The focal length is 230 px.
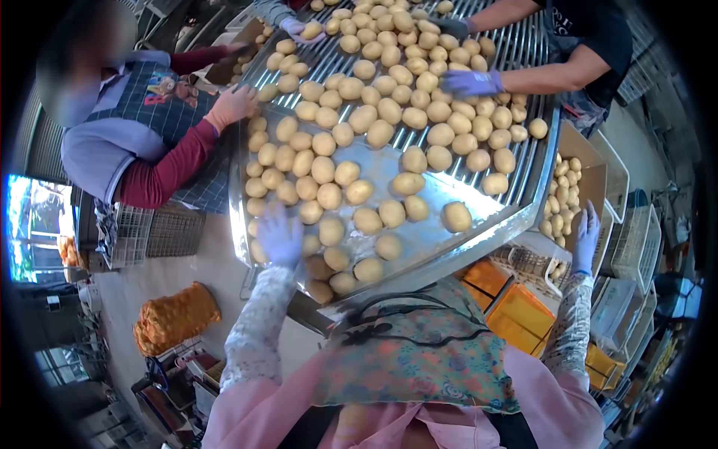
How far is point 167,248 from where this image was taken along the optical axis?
1.148m

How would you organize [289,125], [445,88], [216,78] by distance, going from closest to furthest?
1. [445,88]
2. [289,125]
3. [216,78]

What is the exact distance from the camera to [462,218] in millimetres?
482

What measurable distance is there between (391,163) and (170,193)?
21.17 inches

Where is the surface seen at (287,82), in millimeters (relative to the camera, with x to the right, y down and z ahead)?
(-215, -411, 583)

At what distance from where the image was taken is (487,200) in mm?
530

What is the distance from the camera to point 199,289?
1370mm

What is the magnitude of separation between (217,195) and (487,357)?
0.696m

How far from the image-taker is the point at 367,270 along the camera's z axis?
0.543 metres

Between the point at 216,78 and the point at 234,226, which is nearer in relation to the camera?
the point at 234,226

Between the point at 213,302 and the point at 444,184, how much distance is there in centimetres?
166.9

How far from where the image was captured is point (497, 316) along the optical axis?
0.976 meters

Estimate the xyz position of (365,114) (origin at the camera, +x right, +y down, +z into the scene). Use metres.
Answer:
(0.015, -0.258, 0.530)

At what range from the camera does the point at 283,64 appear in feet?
1.948

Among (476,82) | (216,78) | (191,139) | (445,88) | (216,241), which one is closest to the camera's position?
(191,139)

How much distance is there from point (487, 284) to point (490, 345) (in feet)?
3.302

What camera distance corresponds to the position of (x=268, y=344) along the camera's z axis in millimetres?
341

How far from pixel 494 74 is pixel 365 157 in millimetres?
410

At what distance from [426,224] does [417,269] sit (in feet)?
0.385

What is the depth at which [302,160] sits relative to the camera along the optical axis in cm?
56.6

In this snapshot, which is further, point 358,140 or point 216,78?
point 216,78

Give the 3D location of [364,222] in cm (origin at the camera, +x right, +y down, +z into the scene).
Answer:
(1.3, 0.8, 53.7)

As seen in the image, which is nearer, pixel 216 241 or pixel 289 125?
pixel 289 125
